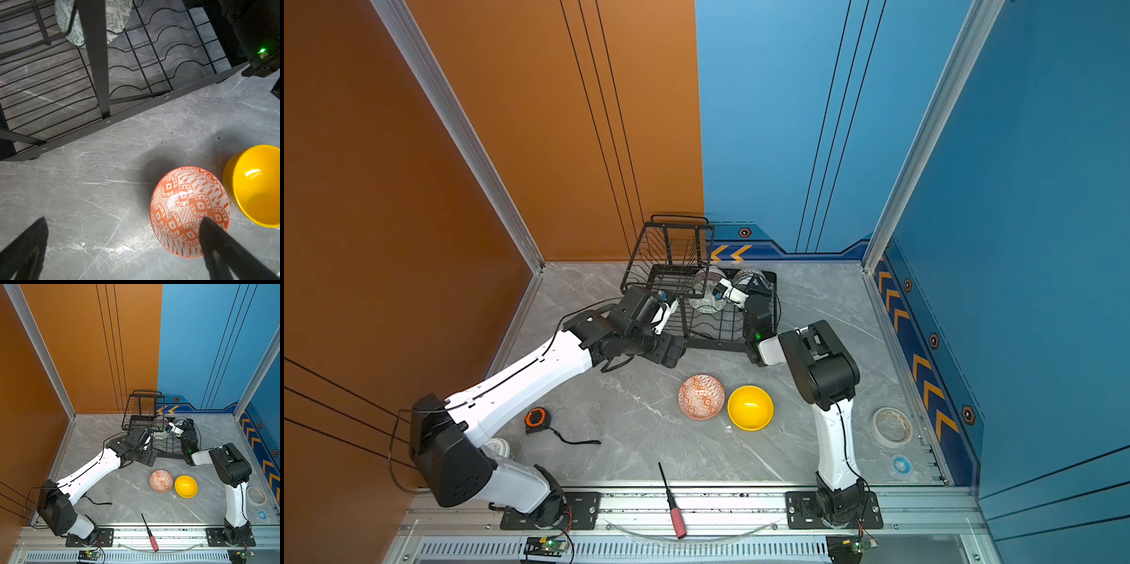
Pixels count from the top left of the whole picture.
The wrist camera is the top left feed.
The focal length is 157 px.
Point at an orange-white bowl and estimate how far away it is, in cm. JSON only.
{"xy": [185, 201], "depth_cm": 26.7}
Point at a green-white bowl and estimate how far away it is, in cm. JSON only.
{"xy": [117, 14], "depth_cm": 26.7}
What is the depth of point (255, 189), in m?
0.273
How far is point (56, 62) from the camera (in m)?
0.288
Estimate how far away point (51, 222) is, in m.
0.257
